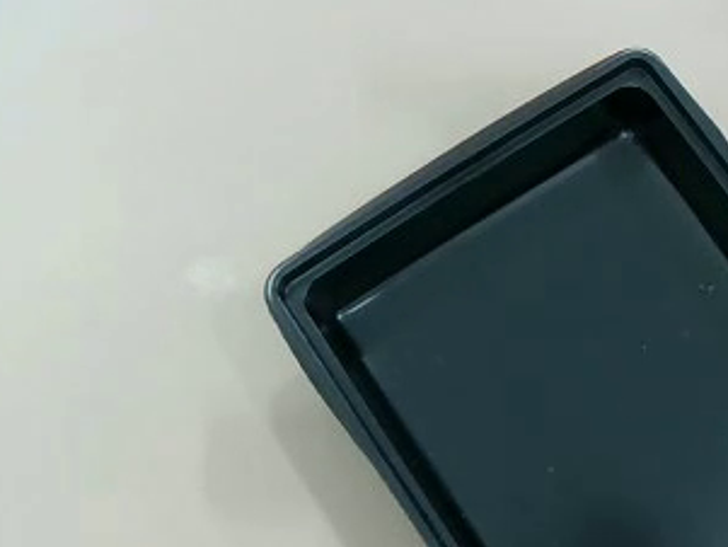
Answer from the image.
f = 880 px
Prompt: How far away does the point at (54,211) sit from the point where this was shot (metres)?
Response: I'd say 0.307 m.

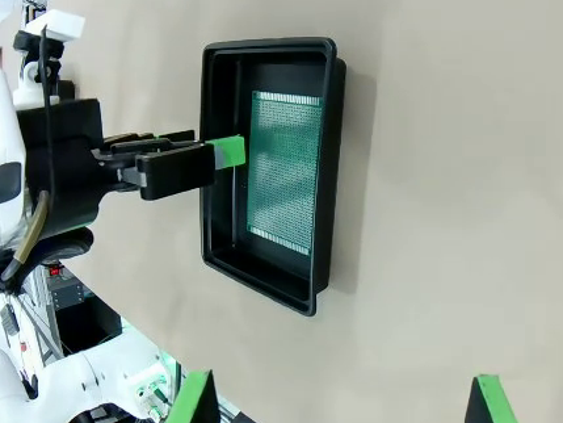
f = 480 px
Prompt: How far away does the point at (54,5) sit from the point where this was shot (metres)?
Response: I'd say 0.738 m.

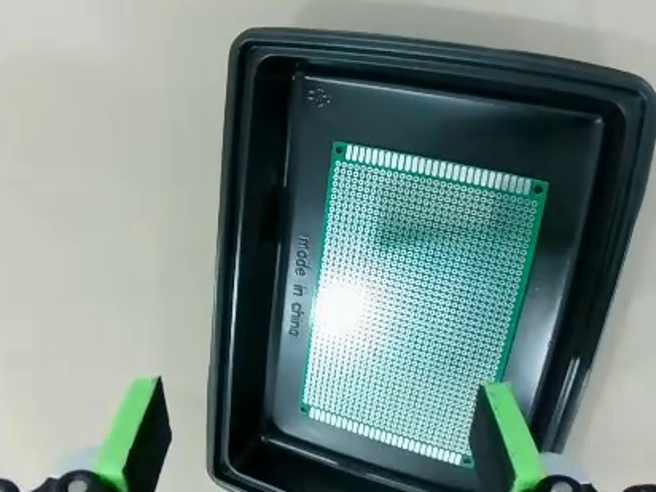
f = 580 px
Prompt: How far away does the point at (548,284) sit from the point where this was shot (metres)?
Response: I'd say 0.198 m.

